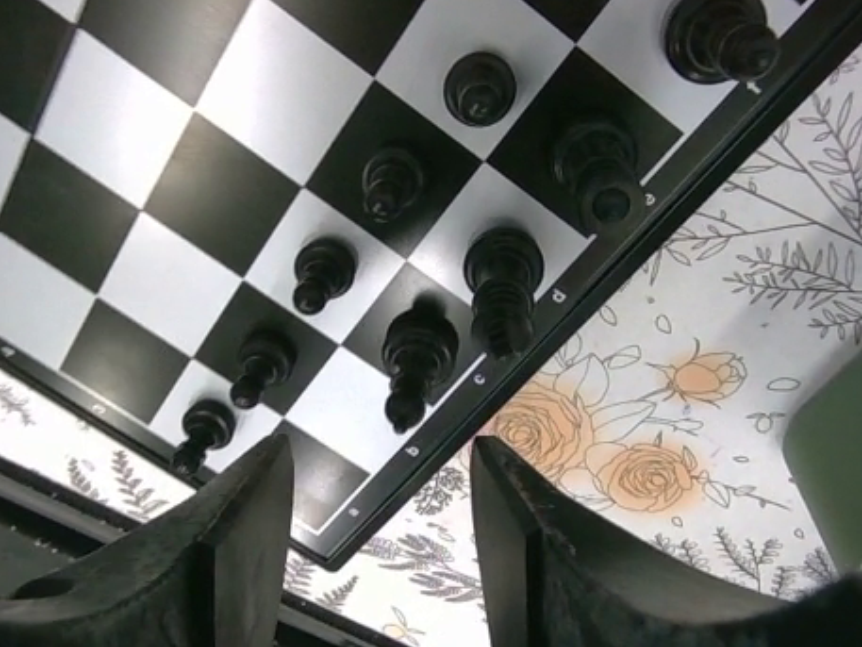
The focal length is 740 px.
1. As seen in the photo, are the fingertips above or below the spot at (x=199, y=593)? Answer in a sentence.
In the photo, the fingertips are above the spot at (x=199, y=593).
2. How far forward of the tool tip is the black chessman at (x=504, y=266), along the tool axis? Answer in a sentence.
Ignoring sideways offset, the black chessman at (x=504, y=266) is ahead of the fingertips along the gripper's pointing direction by 1.8 in.
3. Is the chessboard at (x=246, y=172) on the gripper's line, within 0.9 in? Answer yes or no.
no
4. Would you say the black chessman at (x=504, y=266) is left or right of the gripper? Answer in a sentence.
With respect to the fingers, the black chessman at (x=504, y=266) is located on the right.
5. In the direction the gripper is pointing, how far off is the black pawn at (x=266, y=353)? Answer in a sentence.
Along where the gripper points, the separation between its tips and the black pawn at (x=266, y=353) is 1.9 in.
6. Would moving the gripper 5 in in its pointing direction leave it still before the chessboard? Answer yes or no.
no
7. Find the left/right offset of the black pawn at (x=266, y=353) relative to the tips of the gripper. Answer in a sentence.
Taken left-right from the claw, the black pawn at (x=266, y=353) is located 1.2 in to the left.
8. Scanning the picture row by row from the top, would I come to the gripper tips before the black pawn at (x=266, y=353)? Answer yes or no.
No.
